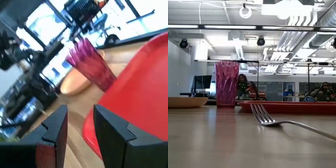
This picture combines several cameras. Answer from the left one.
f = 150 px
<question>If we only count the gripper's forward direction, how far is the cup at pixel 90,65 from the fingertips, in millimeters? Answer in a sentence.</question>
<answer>Measured along the approach axis, the fingertips are short of the cup at pixel 90,65 by 324 millimeters.</answer>
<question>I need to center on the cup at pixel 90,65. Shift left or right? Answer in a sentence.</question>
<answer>Aligning the TCP with the cup at pixel 90,65 requires a shift to the right.</answer>
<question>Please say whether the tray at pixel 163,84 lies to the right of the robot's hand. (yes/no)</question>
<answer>yes</answer>
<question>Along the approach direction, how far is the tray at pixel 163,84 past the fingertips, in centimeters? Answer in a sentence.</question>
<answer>In the gripper's forward direction, the gap from the tips to the tray at pixel 163,84 measures 20.5 centimeters.</answer>
